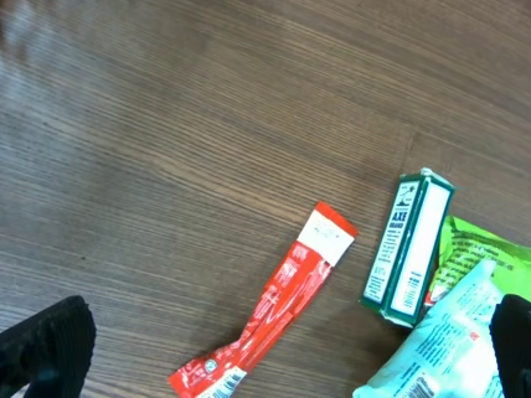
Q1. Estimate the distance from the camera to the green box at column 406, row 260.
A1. 9.9 in.

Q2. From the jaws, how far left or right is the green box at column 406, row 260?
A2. Right: 2.8 in.

